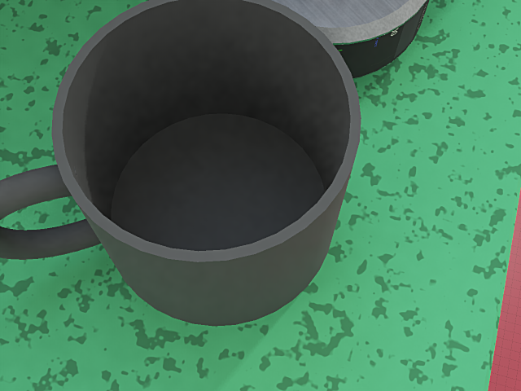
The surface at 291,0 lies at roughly 27 centimeters from the camera.
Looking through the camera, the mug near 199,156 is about 28 centimeters away.
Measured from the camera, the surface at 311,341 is 26 centimeters away.
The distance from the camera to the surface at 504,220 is 27 centimeters.
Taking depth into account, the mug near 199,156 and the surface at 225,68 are 4 centimeters apart.
